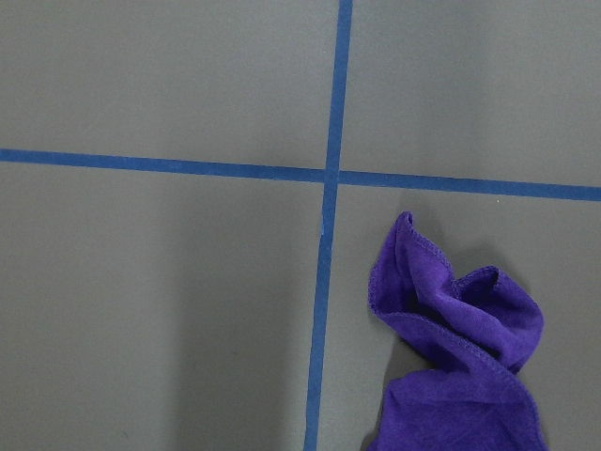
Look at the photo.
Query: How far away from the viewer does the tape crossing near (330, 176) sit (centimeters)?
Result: About 32.6 centimeters.
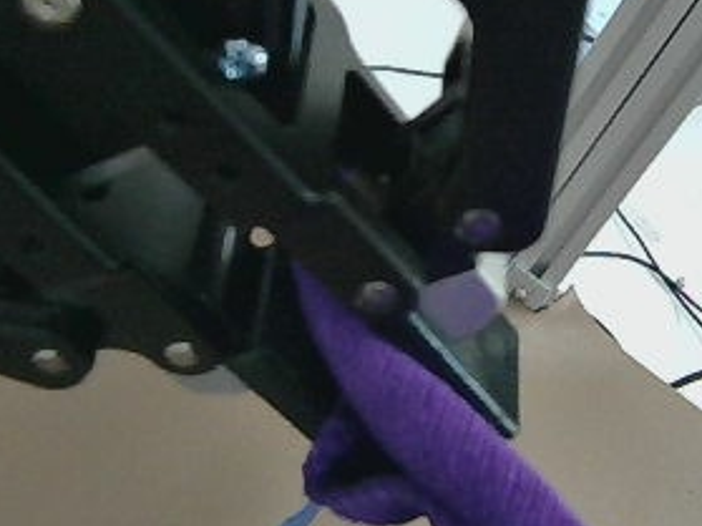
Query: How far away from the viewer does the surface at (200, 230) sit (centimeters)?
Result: About 15.3 centimeters.
